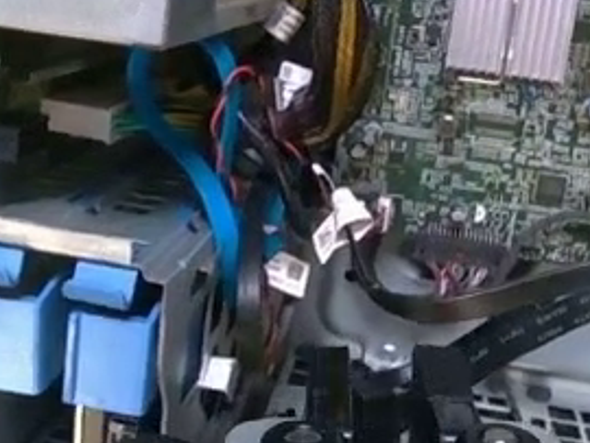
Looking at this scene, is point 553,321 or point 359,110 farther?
point 359,110

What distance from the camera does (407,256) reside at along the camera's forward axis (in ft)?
1.142

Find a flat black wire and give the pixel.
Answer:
(575, 295)

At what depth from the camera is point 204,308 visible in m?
0.258

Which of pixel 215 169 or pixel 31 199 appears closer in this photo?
pixel 31 199

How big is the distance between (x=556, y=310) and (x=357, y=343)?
16.9 cm

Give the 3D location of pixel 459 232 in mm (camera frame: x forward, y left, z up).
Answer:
(340, -65, -4)

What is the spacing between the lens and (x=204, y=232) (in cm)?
25.6

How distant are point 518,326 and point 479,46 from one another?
134 mm

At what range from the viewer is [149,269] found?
8.71 inches

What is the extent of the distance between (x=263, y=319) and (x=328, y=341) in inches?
4.92

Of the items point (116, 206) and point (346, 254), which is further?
point (346, 254)

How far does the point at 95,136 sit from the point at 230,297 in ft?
0.214

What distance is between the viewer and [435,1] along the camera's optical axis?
1.035 feet

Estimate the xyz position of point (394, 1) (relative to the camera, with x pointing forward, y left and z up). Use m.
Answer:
(0.319, -0.038, 0.083)

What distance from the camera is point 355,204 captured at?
0.261m

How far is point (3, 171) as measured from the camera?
0.257m

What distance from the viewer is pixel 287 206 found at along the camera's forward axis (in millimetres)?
275
